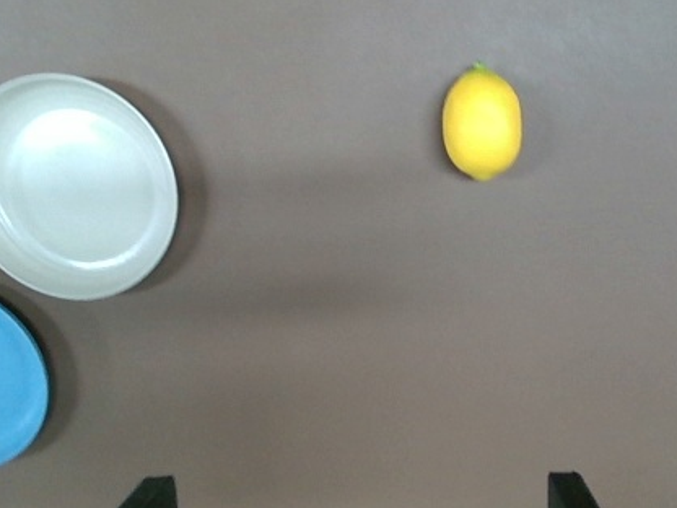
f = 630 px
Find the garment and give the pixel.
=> I can't spot any garment.
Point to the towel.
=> I'd need a view that shows the towel, and this one doesn't.
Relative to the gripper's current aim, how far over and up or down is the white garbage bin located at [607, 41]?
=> No white garbage bin in view, so I can't say.
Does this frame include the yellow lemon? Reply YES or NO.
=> YES
